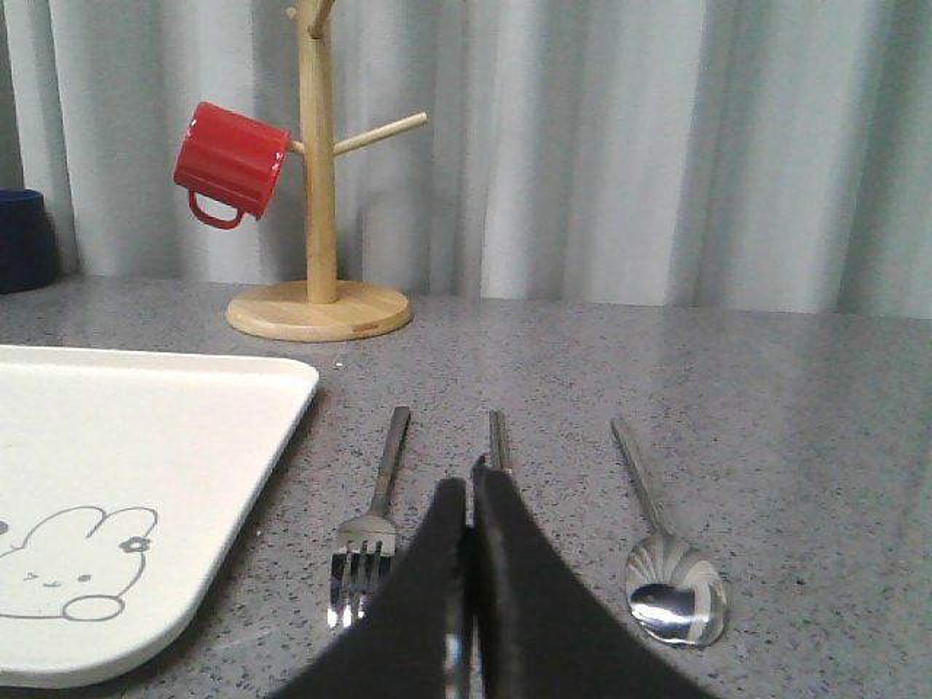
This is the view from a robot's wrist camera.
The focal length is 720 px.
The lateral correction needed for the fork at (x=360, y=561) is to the left.
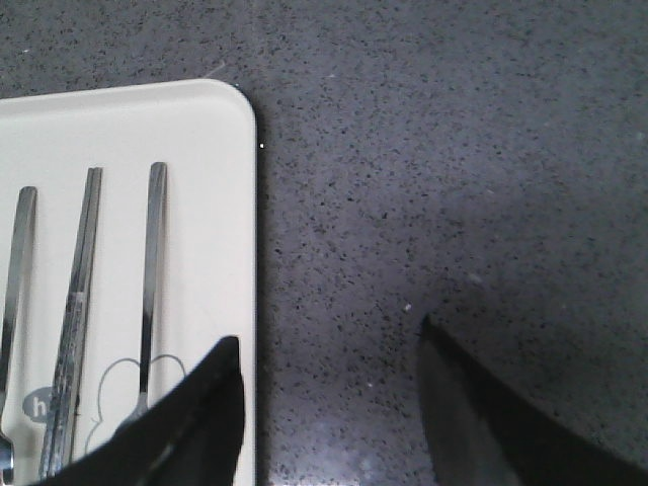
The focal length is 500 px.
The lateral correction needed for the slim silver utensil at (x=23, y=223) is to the left.
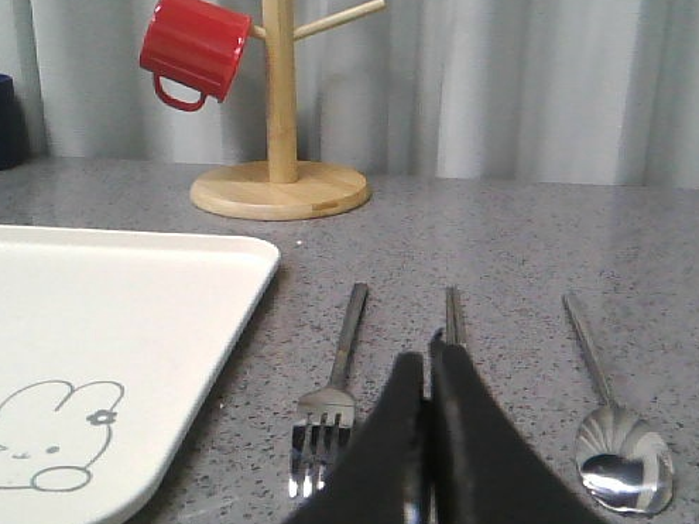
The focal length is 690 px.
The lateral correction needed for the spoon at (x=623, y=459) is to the right.
